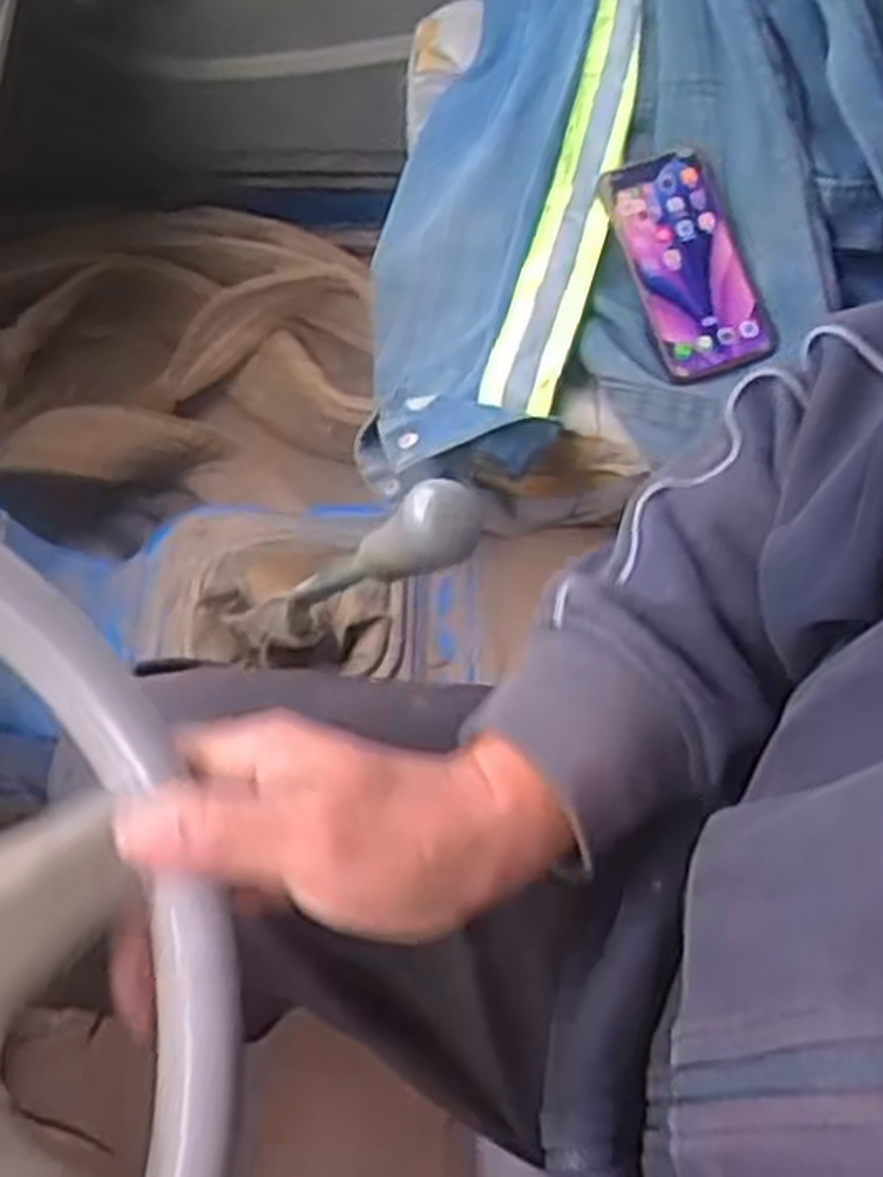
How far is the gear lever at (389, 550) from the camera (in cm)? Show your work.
Endpoints: (306, 606), (454, 480)
Actual size ≈ 11.2 cm
Size in the image = √((454 - 306)² + (606 - 480)²) = 194 px
Focal length ≈ 1190 px
Depth = focal length × actual size / size in the image = 1190 × 11.2 / 194 = 68.7 cm
